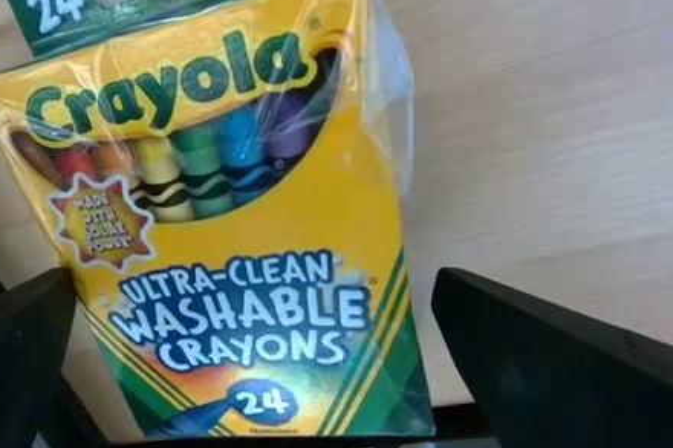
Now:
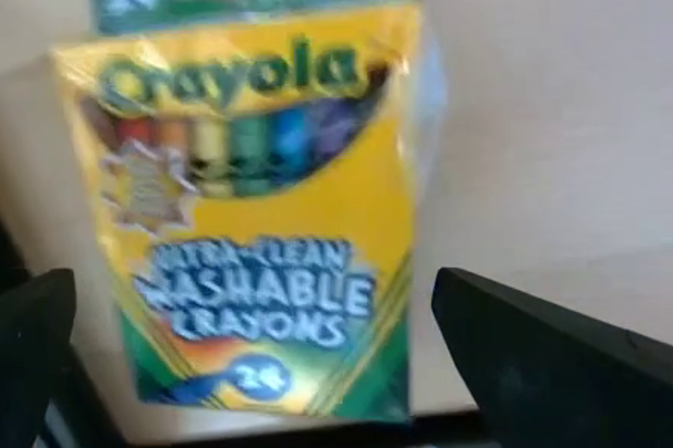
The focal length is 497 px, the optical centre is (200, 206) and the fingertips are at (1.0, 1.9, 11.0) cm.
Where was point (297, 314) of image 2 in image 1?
[289, 333]
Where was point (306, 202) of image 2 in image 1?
[275, 215]
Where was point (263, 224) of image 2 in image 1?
[232, 243]
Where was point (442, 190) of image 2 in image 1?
[432, 183]
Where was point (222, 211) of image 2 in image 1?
[185, 236]
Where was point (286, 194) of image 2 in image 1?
[251, 209]
